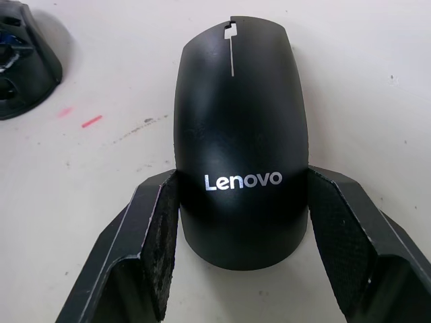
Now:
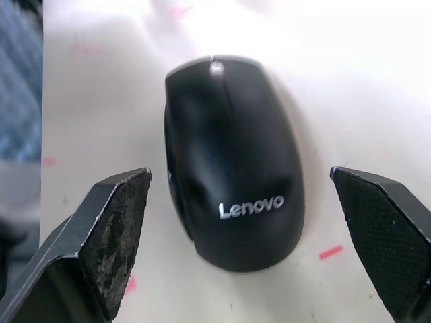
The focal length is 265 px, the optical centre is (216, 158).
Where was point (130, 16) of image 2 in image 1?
out of view
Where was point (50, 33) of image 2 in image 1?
out of view
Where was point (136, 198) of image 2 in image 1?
on the gripper
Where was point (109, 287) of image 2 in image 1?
on the gripper
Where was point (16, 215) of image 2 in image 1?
out of view
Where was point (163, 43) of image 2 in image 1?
out of view
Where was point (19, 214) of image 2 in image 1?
out of view
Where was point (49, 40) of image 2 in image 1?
out of view
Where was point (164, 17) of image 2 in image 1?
out of view
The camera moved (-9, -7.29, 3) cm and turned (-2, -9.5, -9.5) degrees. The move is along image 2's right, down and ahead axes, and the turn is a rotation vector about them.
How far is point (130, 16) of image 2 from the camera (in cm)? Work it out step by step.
Same point in image 1: out of view, so can't triangulate
Estimated depth ≈ 24.8 cm
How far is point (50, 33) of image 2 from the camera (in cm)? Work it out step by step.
Same point in image 1: out of view, so can't triangulate
Estimated depth ≈ 25.2 cm
